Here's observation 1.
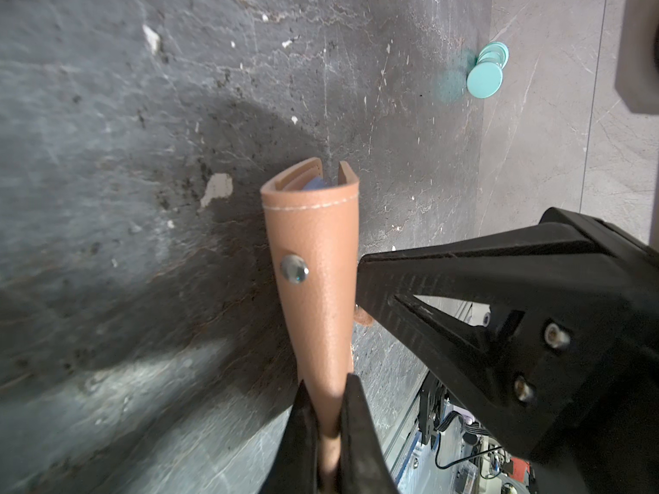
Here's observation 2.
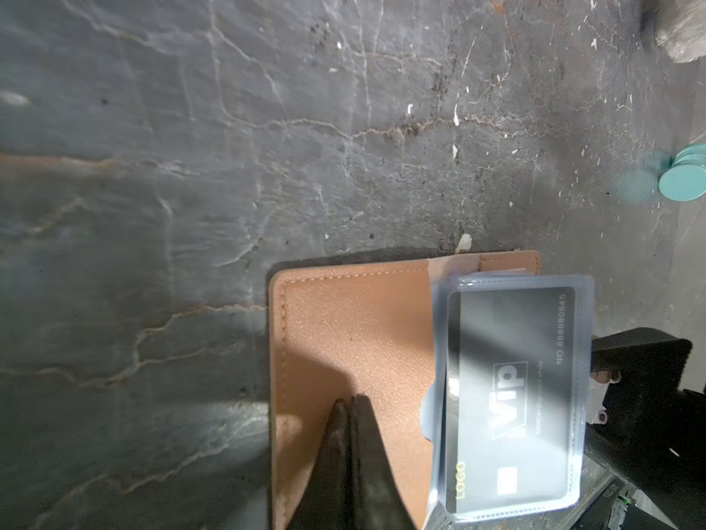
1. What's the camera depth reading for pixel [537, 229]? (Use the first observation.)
110 millimetres
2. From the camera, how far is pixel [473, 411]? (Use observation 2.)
119 millimetres
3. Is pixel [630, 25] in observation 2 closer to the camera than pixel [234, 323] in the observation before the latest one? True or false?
false
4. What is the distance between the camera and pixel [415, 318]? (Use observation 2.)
109 millimetres
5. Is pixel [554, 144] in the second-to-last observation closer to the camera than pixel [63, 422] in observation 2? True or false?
false
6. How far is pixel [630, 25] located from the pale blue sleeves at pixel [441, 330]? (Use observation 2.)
336 millimetres
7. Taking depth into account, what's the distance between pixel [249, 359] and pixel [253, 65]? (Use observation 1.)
99 millimetres
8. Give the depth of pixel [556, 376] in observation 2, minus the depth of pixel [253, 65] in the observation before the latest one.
24 millimetres
